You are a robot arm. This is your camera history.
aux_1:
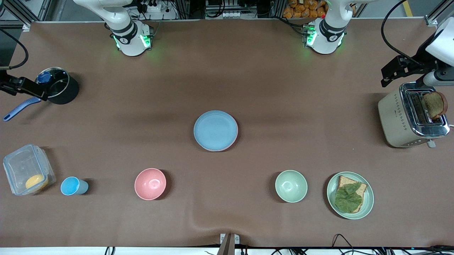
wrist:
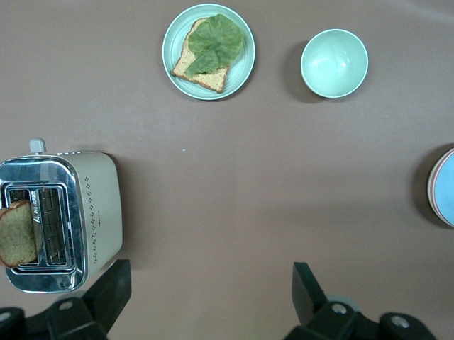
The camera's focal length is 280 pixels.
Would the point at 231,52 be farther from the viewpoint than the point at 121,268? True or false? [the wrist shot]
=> True
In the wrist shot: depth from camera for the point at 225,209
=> 64.5 cm
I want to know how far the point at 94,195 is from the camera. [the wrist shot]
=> 52.2 cm
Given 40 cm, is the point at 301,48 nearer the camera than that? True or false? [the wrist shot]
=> False
